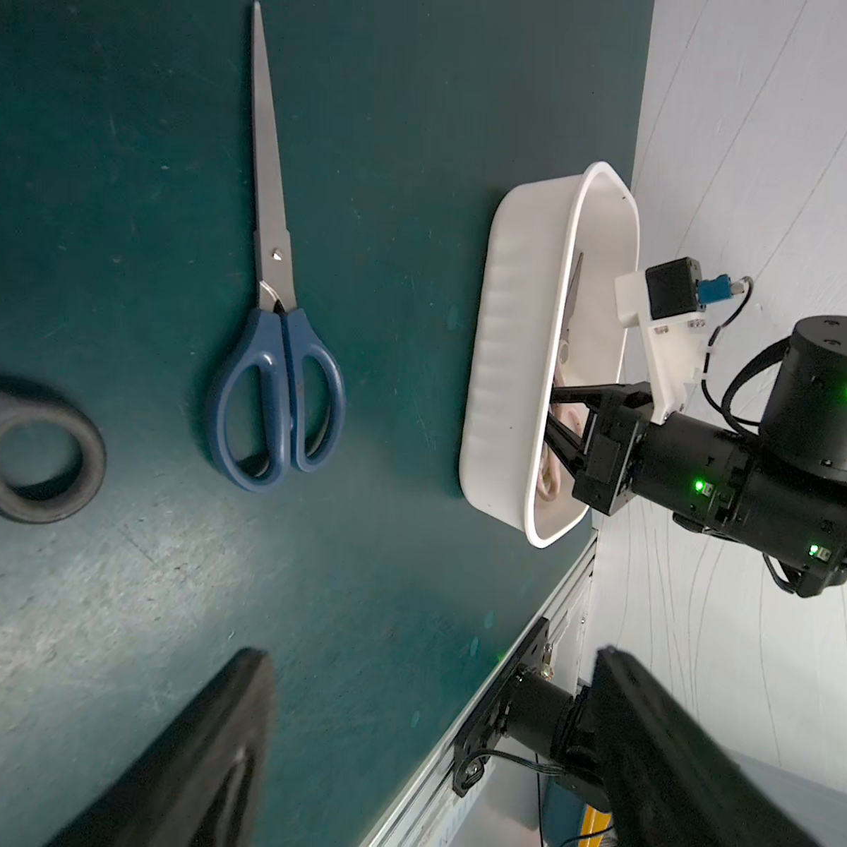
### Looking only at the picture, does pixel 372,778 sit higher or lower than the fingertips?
lower

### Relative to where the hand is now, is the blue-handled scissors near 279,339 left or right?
left

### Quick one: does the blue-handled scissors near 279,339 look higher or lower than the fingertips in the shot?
higher

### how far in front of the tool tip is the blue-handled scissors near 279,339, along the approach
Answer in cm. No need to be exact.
roughly 12 cm

